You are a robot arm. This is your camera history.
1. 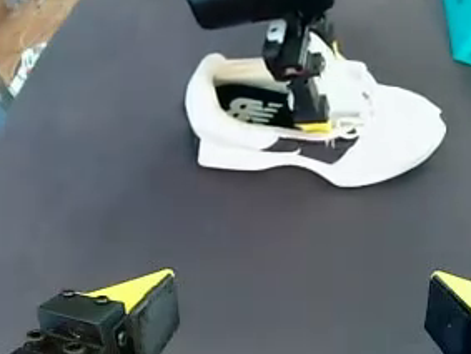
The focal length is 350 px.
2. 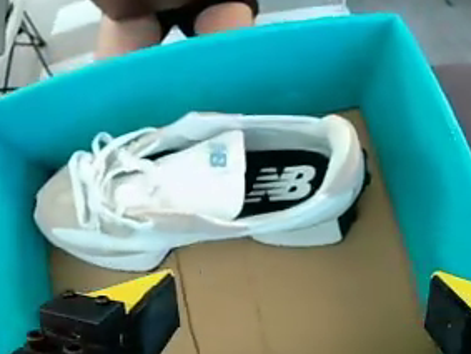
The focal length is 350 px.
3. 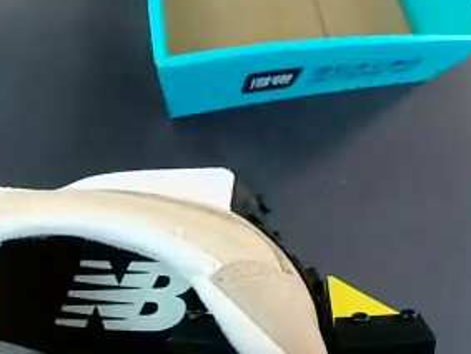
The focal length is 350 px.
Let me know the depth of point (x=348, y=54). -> Roughly 0.298 metres.
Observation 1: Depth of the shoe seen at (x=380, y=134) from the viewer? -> 0.337 metres or so.
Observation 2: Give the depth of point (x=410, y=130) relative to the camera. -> Its depth is about 0.251 metres.
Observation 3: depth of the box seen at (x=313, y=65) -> I'd say 0.315 metres.
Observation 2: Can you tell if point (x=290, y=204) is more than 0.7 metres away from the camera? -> no
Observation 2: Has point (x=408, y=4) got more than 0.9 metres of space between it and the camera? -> yes
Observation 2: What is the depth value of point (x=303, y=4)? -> Looks like 1.435 metres.
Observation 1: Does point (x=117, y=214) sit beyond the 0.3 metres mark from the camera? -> yes
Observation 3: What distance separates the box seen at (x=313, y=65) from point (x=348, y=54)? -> About 0.035 metres apart.
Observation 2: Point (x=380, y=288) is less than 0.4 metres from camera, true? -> yes
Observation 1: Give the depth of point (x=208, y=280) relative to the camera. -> The camera is 0.348 metres from point (x=208, y=280).
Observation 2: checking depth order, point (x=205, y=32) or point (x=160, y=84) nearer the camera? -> The closer one is point (x=160, y=84).
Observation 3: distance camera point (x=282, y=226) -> Maybe 0.393 metres.
